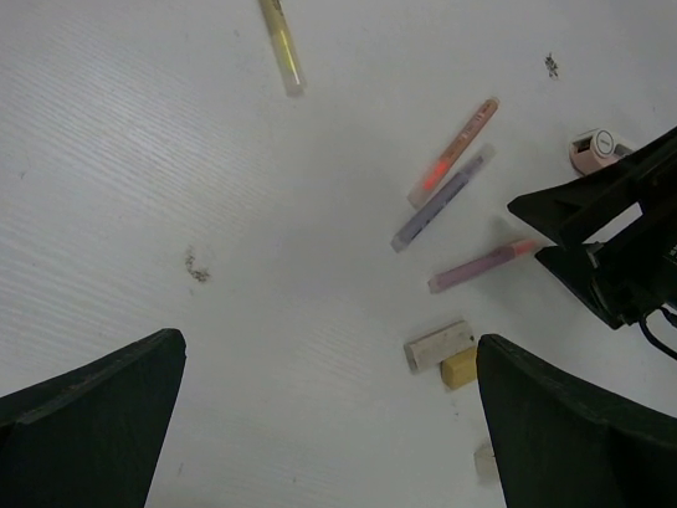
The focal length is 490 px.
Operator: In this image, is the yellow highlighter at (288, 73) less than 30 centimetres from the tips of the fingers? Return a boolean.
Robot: true
